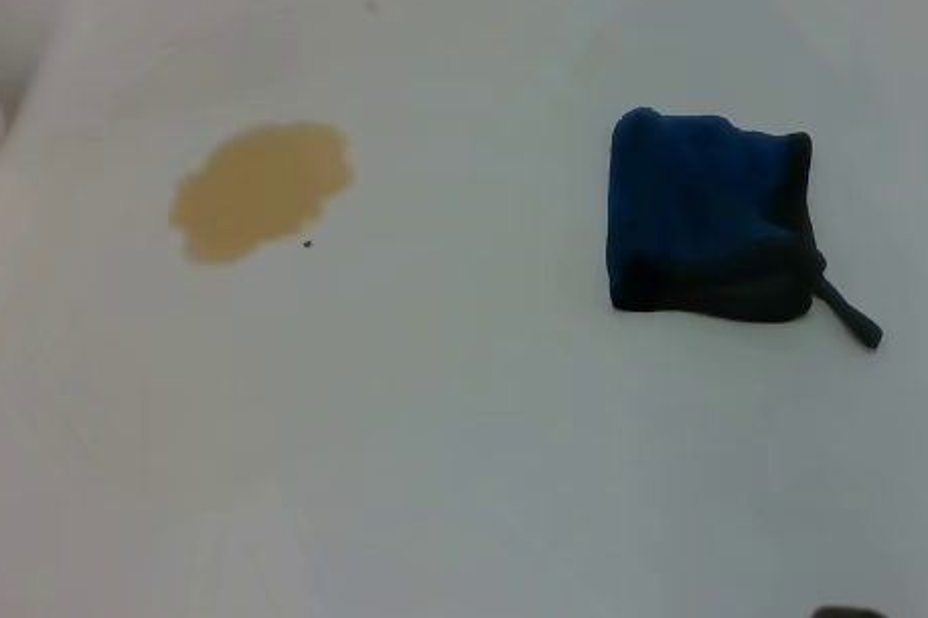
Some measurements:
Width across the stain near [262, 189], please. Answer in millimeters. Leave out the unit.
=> 91
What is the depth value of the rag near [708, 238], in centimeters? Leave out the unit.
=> 57.0
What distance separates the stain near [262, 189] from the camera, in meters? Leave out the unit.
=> 0.616
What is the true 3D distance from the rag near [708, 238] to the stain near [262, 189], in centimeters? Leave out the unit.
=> 22.5
